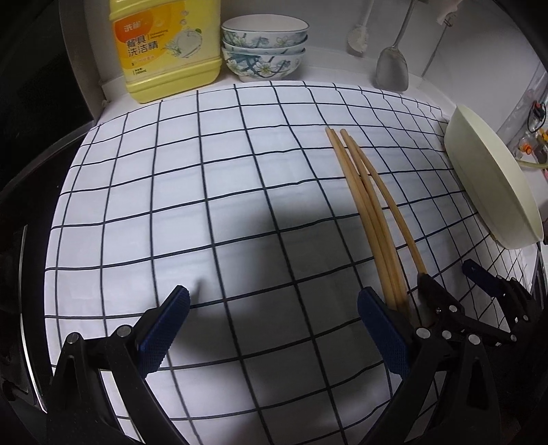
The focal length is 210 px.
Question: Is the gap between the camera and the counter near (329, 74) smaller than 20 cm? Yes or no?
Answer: no

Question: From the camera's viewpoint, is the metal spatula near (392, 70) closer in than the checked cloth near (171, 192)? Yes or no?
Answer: no

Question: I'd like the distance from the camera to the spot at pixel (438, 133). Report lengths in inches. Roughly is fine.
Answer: Its depth is about 10 in.

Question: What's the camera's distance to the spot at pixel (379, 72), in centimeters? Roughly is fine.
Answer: Its depth is about 27 cm.

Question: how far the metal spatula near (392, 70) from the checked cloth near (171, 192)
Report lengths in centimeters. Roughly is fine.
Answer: It comes to 42 cm.

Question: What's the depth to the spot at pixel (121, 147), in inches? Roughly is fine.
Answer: 7 in from the camera.

